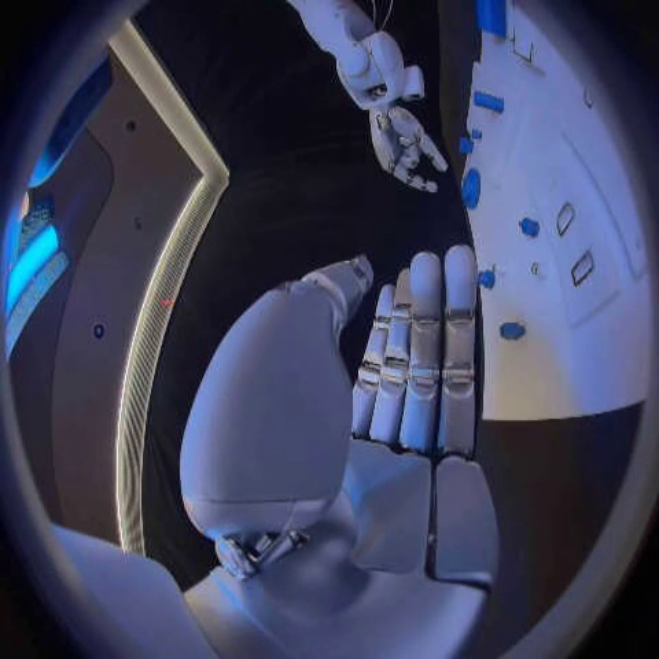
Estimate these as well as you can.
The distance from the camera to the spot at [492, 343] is 0.224m.
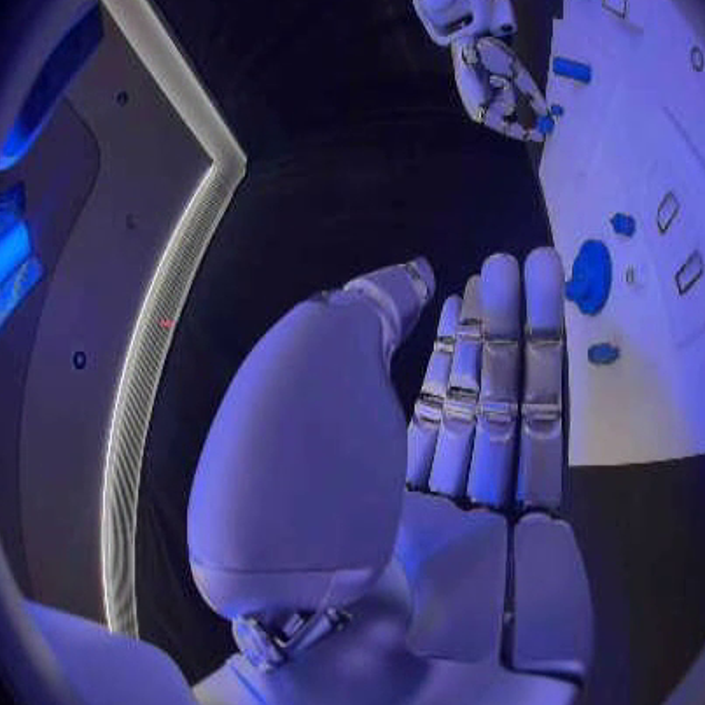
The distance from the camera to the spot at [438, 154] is 0.891m.
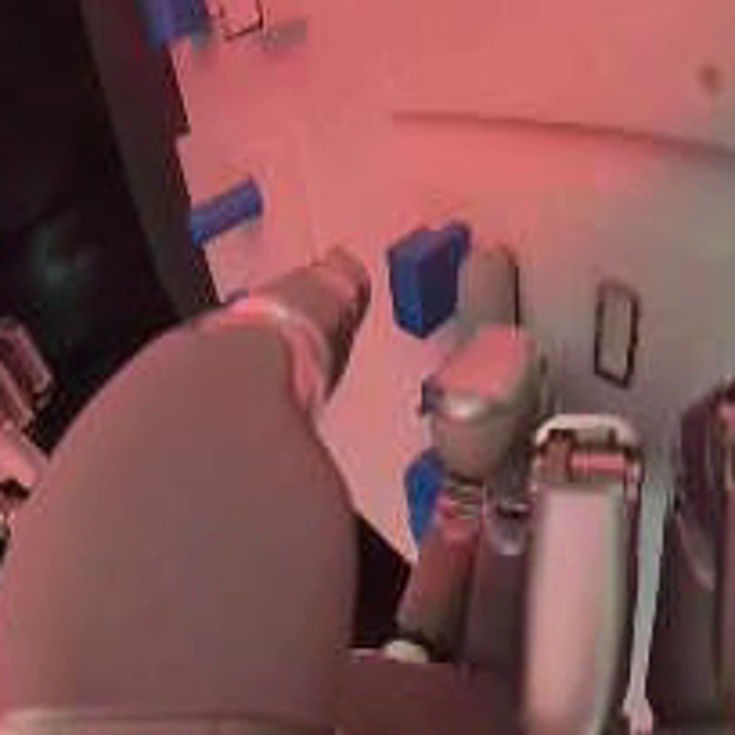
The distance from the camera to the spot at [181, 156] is 0.326m.
